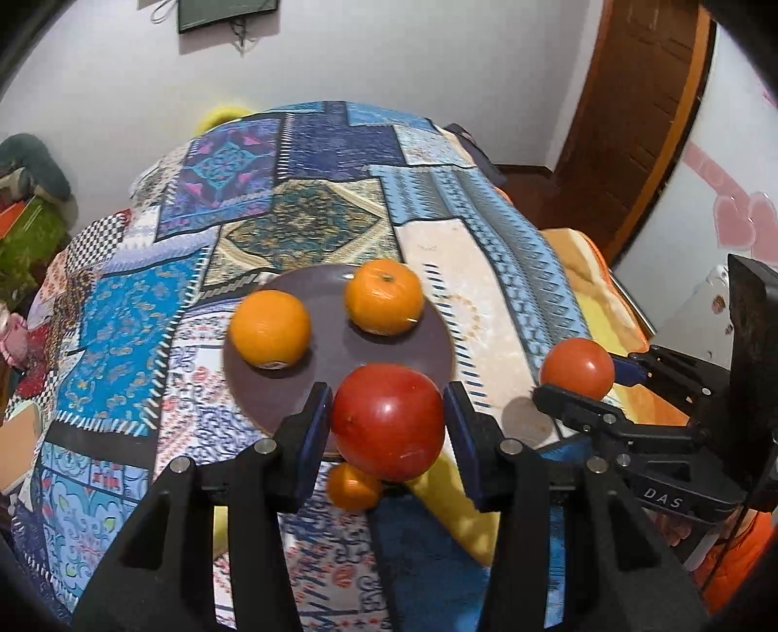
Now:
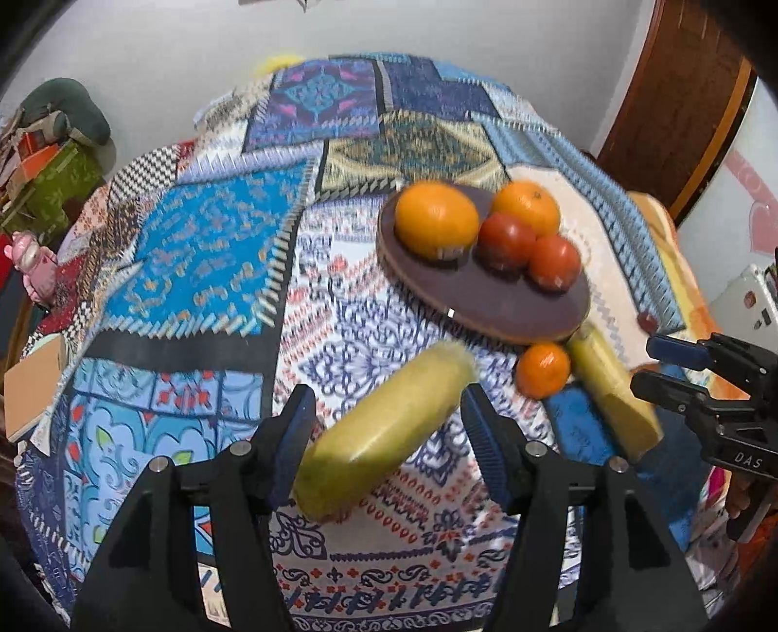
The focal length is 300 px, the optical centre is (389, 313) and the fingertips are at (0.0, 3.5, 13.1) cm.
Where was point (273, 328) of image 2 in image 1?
[154, 431]
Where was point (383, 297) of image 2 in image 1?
[230, 407]
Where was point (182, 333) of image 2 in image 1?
[102, 429]
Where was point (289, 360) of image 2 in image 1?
[163, 459]
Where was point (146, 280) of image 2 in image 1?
[79, 379]
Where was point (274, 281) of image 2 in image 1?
[156, 391]
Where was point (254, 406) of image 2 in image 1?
[143, 492]
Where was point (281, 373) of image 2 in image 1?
[158, 469]
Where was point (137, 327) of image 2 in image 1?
[75, 421]
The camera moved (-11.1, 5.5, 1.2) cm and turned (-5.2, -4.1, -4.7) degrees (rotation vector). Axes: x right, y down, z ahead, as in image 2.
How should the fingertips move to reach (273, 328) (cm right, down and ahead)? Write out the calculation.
In image 1: (154, 431)
Lens distortion: too large to triangulate
Depth by eye ≈ 18.3 cm
Right of the camera ≈ -7.5 cm
Down from the camera ≈ 0.9 cm
From the fingertips = (right, down, depth) - fingertips = (-7.5, 0.9, 18.3) - (0.0, 3.5, 13.1) = (-7.5, -2.6, 5.2) cm
Between the fingers? no
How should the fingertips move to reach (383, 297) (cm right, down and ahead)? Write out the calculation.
In image 1: (230, 407)
Lens distortion: too large to triangulate
Depth by eye ≈ 20.8 cm
Right of the camera = (x - centre x) · depth / focal length = (383 - 389) · 20.8 / 300 = -0.4 cm
Down from the camera = (y - centre y) · depth / focal length = (297 - 313) · 20.8 / 300 = -1.1 cm
From the fingertips = (right, down, depth) - fingertips = (-0.4, -1.1, 20.8) - (0.0, 3.5, 13.1) = (-0.4, -4.6, 7.7) cm
Between the fingers? no
